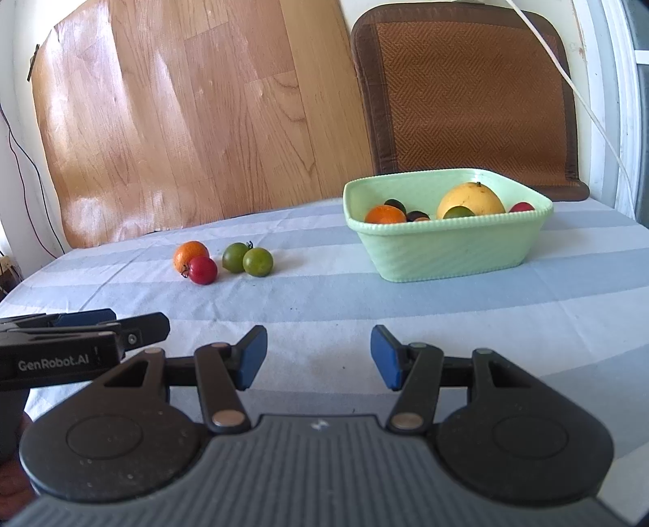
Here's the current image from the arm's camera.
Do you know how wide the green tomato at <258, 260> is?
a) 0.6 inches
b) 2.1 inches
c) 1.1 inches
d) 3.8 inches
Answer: c) 1.1 inches
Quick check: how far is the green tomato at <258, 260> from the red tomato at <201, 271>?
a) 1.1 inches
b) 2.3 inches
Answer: b) 2.3 inches
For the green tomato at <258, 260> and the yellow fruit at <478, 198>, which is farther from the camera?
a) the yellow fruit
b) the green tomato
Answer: b) the green tomato
